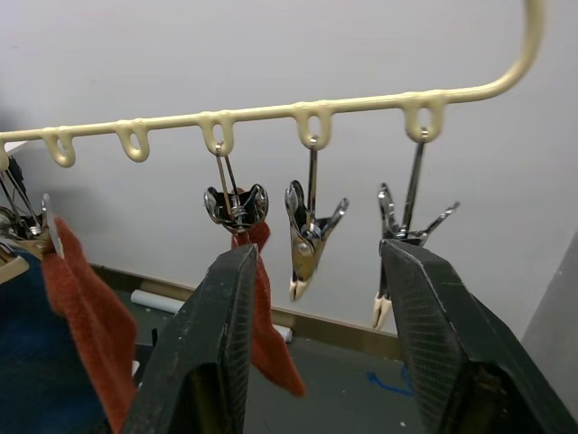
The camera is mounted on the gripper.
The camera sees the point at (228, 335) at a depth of 6.6 cm.
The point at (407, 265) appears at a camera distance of 8.6 cm.
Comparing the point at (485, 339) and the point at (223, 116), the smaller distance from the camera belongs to the point at (485, 339).
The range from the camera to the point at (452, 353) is 6.3 cm.
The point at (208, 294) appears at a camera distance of 7.5 cm.
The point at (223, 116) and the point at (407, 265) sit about 13.8 cm from each other.
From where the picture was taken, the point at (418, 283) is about 7.9 cm away.
